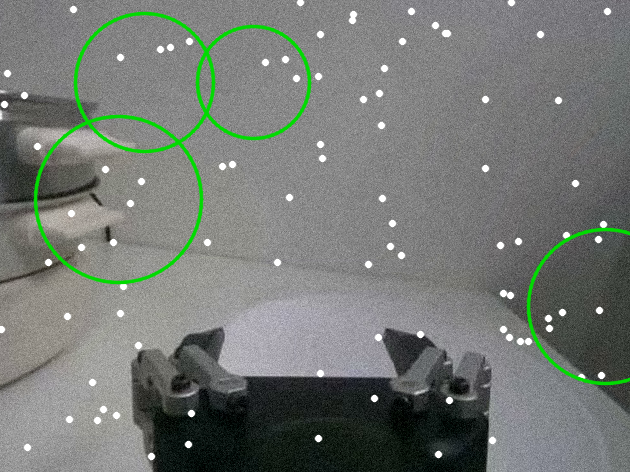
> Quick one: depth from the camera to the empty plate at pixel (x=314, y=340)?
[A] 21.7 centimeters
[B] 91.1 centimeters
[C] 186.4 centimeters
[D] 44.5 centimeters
D
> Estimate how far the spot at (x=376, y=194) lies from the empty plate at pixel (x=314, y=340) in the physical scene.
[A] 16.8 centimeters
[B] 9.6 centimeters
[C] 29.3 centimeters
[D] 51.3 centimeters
C
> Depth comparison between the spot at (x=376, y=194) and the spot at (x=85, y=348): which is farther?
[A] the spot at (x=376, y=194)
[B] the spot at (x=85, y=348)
A
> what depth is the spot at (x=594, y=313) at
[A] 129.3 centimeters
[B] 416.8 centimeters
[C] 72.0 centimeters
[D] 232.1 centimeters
C
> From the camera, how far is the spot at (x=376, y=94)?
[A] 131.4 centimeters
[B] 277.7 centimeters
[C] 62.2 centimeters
C
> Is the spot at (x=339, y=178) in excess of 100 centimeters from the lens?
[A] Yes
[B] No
B
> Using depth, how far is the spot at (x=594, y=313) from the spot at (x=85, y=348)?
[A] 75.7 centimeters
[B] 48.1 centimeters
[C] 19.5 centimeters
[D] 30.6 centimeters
A
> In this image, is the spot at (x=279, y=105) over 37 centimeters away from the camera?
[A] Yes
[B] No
A
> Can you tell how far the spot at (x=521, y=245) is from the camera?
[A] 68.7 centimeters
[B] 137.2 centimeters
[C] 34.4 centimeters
A
